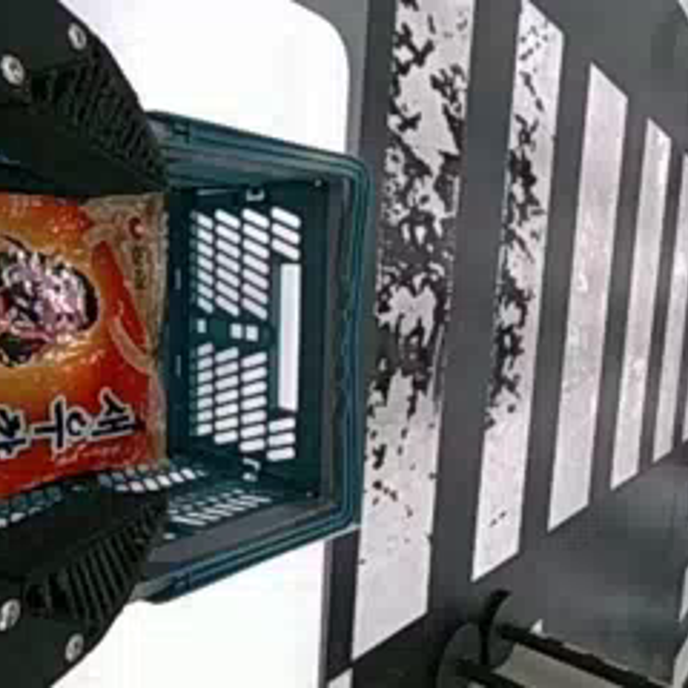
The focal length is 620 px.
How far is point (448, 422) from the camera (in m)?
2.21
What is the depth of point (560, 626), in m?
3.36
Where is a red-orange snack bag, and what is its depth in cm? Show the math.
Location: (18, 279)
Endpoints: (14, 492), (16, 197)
Size in pixels = √((16 − 14)² + (492 − 197)²) = 295 px
Actual size ≈ 15.0 cm
Distance = focal length × actual size ÷ size in pixels = 620 × 15.0 ÷ 295 = 31.5 cm
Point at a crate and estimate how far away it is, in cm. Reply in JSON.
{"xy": [259, 477], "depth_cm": 39.5}
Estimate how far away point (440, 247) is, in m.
2.04
